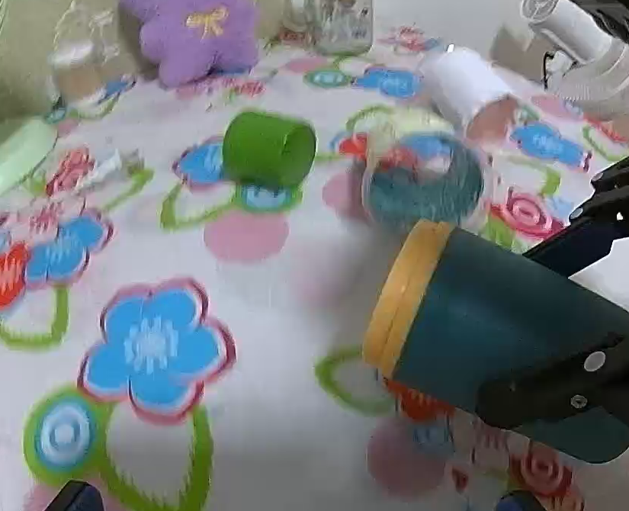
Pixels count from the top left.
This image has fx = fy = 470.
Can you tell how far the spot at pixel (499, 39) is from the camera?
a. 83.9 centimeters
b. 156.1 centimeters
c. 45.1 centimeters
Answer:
a. 83.9 centimeters
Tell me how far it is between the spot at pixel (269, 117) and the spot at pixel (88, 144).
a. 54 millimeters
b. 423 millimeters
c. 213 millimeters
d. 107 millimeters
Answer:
c. 213 millimeters
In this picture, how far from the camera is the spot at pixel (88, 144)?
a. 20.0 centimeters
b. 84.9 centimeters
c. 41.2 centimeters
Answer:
c. 41.2 centimeters
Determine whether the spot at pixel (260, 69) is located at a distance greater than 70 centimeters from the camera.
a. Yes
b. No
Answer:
b. No
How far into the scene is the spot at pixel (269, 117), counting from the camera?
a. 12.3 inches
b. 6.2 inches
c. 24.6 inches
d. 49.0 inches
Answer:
a. 12.3 inches
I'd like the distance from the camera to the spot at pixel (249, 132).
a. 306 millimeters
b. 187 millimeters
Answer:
a. 306 millimeters
